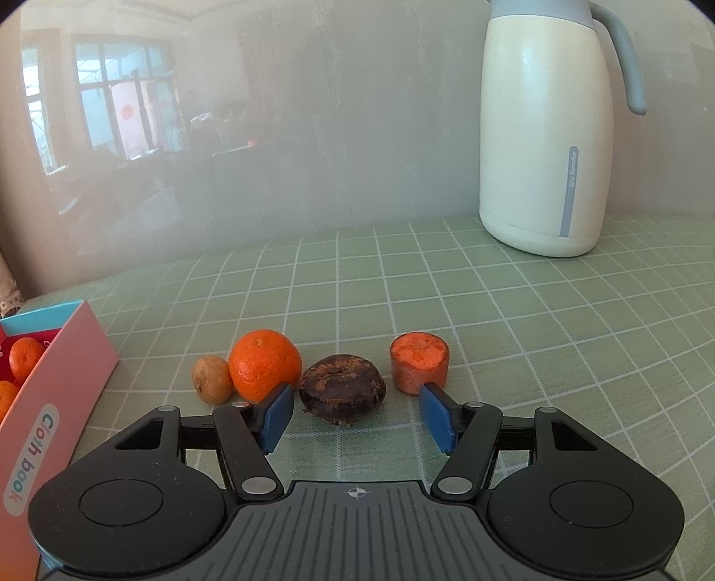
small brown fruit pixel: (211, 379)
orange mandarin position in the image: (265, 364)
the spot at (244, 383)/the spot at (230, 274) closer to camera: the spot at (244, 383)
